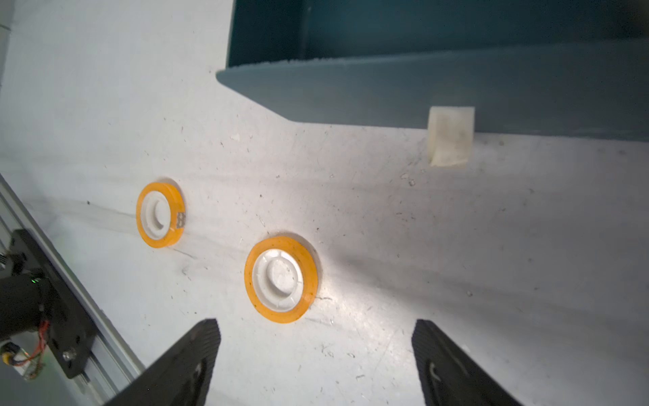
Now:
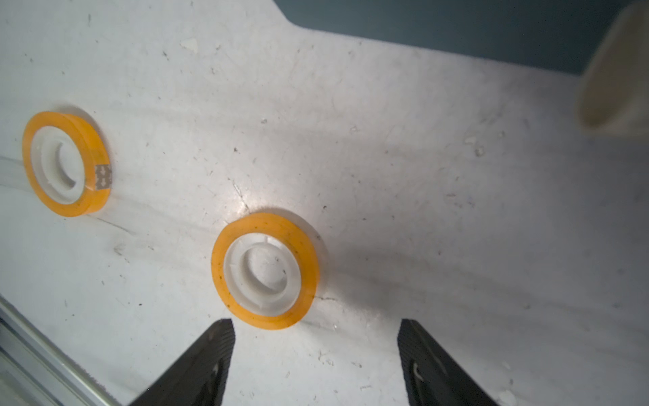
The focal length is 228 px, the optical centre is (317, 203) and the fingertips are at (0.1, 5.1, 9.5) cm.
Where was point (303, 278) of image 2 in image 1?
[304, 281]
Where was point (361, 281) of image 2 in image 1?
[346, 282]
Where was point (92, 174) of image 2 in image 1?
[175, 218]
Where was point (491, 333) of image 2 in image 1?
[449, 319]
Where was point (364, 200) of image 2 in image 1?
[343, 222]
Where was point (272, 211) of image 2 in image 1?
[284, 234]
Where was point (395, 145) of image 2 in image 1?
[358, 184]
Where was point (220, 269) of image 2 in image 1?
[250, 278]
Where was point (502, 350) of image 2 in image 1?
[461, 334]
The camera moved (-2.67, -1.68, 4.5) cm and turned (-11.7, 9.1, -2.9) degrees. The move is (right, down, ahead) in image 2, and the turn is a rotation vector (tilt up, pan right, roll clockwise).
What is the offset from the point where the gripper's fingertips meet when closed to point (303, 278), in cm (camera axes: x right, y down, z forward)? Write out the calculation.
Same point in image 1: (304, 281)
Lens distortion: small
With the camera's turn undone = (304, 281) rotated by (11.7, -9.1, 2.9) degrees = (266, 231)
Shift in y = 231 - 278 = -47 px
Pixels from centre = 231 - 203 = 28 px
Depth = (focal length × move down - pixels from centre × move ahead) / shift = (228 × (-1.68) - 28 × 4.5) / (-47) = (-383.04 - 126) / (-47) = -509.04 / (-47) = 10.8 cm
Right of the camera ≈ -0.7 cm
Down from the camera ≈ 3.4 cm
Offset = (right, down, depth) - fingertips = (-0.7, 3.4, 10.8) - (0.1, 5.1, 9.5) = (-0.8, -1.7, 1.3) cm
If I closed now, would that point be between the fingertips? no
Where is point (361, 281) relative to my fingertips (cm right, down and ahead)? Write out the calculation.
Same point in image 1: (346, 282)
Lens distortion: small
With the camera's turn undone = (346, 282) rotated by (11.7, -9.1, 2.9) degrees = (306, 233)
Shift in x = 306 - 361 = -55 px
Pixels from centre = 306 - 317 = -11 px
Depth = (focal length × move right - pixels from centre × move ahead) / shift = (228 × (-2.67) - (-11) × 4.5) / (-55) = (-608.76 - (-49.5)) / (-55) = -559.26 / (-55) = 10.2 cm
Right of the camera ≈ 2.0 cm
Down from the camera ≈ 3.3 cm
Offset = (right, down, depth) - fingertips = (2.0, 3.3, 10.2) - (0.1, 5.1, 9.5) = (1.9, -1.8, 0.7) cm
If I closed now, would that point be between the fingertips? maybe
